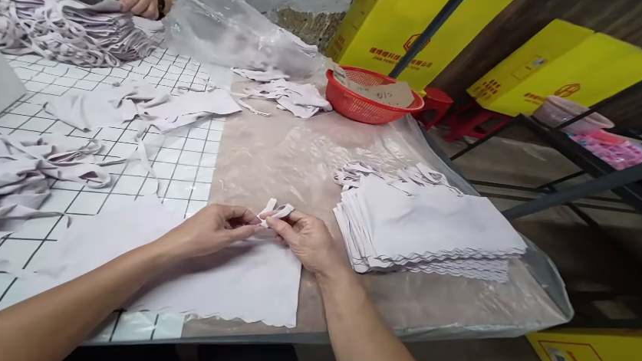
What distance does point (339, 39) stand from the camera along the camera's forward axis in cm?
161.2

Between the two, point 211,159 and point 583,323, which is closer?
point 211,159

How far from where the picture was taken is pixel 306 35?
67.71 inches

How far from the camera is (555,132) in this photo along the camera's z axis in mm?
1450

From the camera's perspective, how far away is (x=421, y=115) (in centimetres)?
240.4

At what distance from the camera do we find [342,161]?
571mm

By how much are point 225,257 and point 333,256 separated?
139mm

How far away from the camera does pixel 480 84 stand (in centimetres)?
229.7

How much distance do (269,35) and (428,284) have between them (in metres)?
0.817

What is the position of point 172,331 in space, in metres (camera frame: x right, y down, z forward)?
(-0.159, 0.215, 0.238)

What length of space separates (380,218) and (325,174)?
16.7 cm

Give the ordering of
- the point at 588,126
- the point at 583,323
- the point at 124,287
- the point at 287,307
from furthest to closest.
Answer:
the point at 588,126 > the point at 583,323 > the point at 287,307 > the point at 124,287

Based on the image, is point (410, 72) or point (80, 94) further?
point (410, 72)

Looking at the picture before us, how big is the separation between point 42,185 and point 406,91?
3.098 ft

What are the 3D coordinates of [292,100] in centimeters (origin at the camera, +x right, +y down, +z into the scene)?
(-8.3, -29.1, 65.7)

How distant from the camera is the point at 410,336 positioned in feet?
1.203

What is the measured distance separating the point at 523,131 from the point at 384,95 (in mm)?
1324

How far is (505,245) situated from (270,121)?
551 millimetres

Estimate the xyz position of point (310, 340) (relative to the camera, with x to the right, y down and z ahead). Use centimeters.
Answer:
(-1.6, 25.8, 30.3)

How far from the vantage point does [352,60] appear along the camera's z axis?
1.535 metres

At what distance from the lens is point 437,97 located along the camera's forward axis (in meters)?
2.265

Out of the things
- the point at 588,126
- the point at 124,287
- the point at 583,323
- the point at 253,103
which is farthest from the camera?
the point at 588,126

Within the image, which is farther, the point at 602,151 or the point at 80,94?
the point at 602,151
